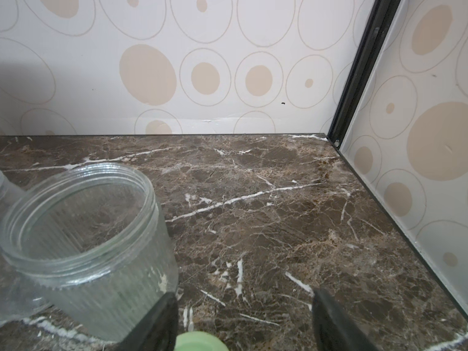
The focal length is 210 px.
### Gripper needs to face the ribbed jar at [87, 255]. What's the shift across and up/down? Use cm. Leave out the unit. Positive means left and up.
[8.0, 1.1]

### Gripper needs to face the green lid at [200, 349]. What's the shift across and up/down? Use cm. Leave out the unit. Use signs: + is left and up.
[3.9, -11.0]

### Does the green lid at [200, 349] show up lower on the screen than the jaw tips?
yes

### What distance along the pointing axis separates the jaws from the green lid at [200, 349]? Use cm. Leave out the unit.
3.6

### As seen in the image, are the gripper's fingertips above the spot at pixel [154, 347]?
yes

